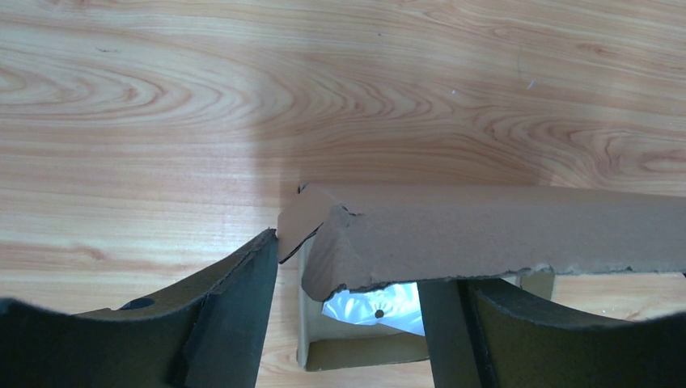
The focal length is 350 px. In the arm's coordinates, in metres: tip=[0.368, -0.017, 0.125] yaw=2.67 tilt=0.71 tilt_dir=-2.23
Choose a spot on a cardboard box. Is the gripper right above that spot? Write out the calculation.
Cardboard box: pixel (401, 234)
Going straight down, the gripper lands at: (321, 191)
Error right in the image ≈ 0.005 m
Error up in the image ≈ 0.018 m (measured in the arm's xy plane; from this camera angle, the point appears below the landing spot)
Image right, in the arm's axes = (cos(yaw), sin(yaw)) = (cos(2.67), sin(2.67)) = (-0.891, 0.454)
Image up, in the arm's axes = (-sin(yaw), cos(yaw)) = (-0.454, -0.891)
Move = error right × image right + error up × image up = 0.005 × (-0.891, 0.454) + 0.018 × (-0.454, -0.891) = (-0.013, -0.014) m
Goal = tip + move = (0.368, -0.017) + (-0.013, -0.014) = (0.355, -0.031) m
Length of the move = √((-0.013)² + (-0.014)²) = 0.019 m
Lined up (within 0.02 m)? 0.019 < 0.02, so yes
